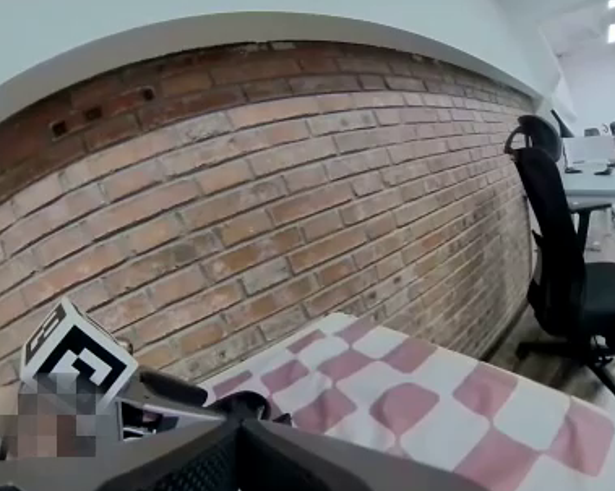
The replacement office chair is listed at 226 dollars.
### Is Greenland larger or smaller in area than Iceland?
Greenland is much larger in area than Iceland.

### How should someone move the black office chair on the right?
Hold it by the backrest and roll it gently so it doesn't bump the desk.

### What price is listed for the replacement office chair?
226 dollars

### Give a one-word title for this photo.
Workspace

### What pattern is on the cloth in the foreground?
Pink and white checks

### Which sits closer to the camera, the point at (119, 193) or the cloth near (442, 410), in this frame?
Between the point at (119, 193) and the cloth near (442, 410), the lens is nearest to the cloth near (442, 410).

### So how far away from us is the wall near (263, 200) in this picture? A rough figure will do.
In this image, the depth of the wall near (263, 200) is roughly 21 in.

